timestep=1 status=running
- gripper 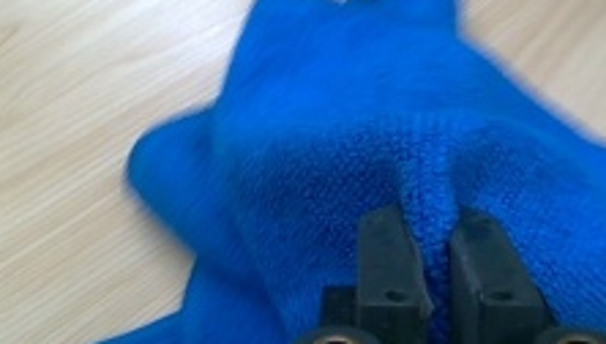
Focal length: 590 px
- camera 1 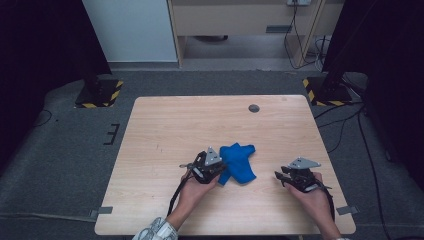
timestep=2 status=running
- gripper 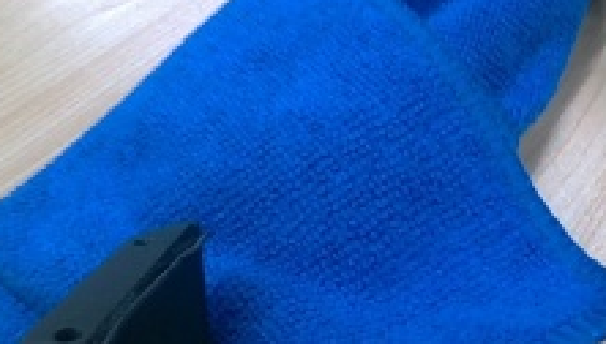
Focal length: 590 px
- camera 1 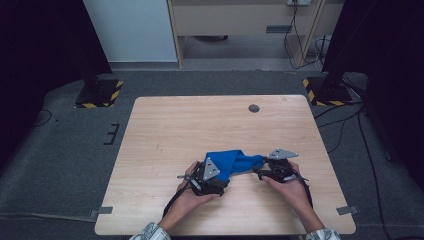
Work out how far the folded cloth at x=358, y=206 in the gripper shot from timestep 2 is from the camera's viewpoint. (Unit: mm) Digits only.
111
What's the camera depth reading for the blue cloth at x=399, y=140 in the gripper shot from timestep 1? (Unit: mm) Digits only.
118
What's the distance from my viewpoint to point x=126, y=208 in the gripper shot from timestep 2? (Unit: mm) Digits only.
126
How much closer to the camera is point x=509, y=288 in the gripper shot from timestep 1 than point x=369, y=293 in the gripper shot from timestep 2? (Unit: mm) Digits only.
24
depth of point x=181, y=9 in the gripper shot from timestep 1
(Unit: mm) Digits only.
249
